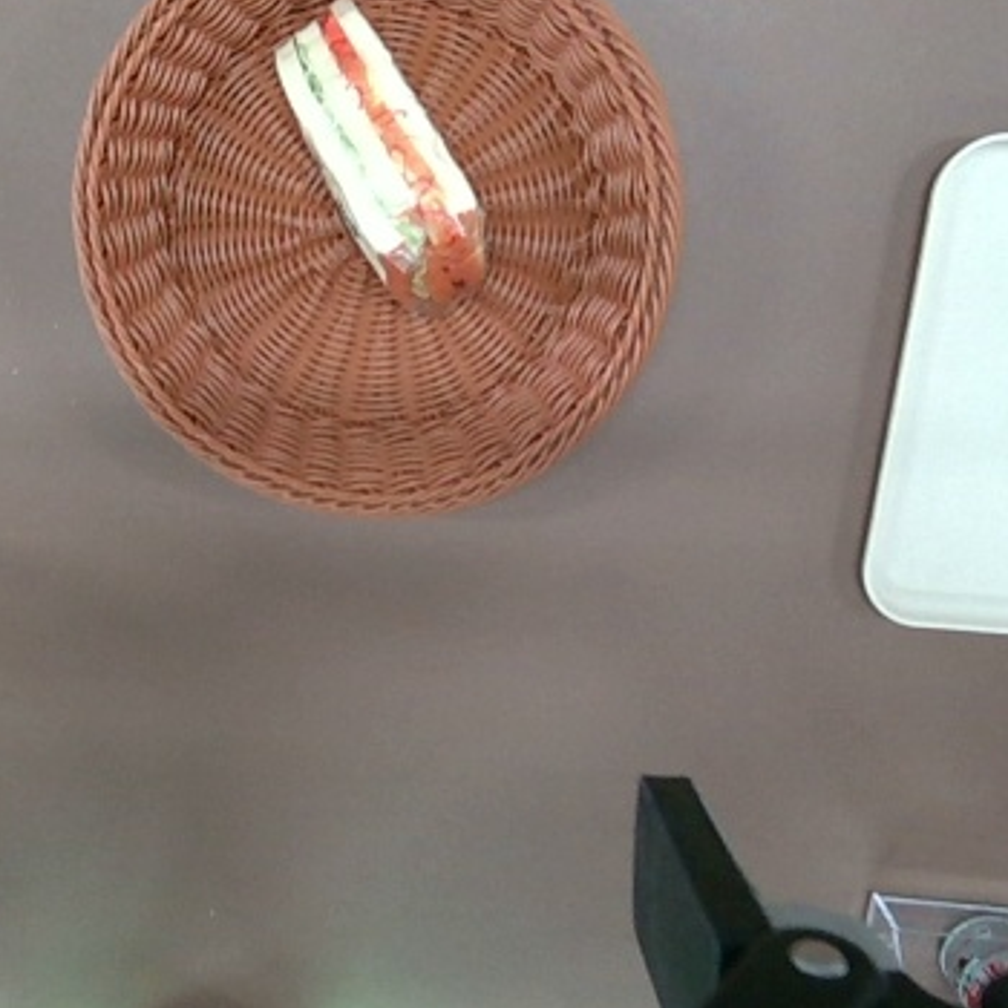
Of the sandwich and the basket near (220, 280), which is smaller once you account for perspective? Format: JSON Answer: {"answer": "sandwich"}
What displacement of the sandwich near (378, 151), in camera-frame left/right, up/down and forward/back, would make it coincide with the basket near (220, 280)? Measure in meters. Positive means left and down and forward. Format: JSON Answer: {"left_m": 0.085, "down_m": 0.041, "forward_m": 0.109}
